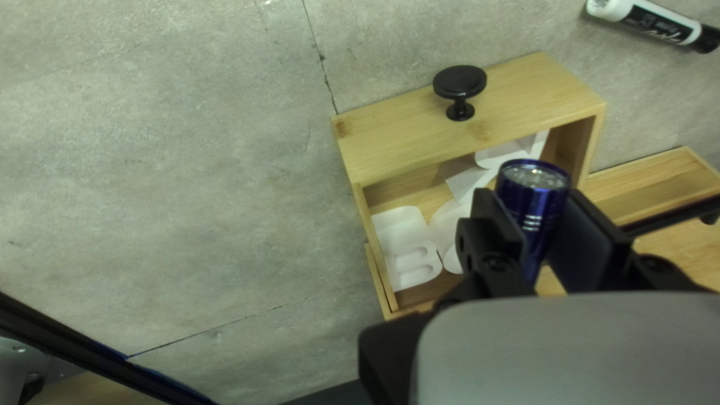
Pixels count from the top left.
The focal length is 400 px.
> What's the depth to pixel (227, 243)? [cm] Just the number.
34.8
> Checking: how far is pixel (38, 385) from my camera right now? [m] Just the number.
0.421
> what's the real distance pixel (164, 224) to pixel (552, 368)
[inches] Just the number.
12.2
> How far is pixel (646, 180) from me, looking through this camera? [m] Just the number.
0.375
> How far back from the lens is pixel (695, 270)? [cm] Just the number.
31.4
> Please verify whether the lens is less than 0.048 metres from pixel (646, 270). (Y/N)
N.
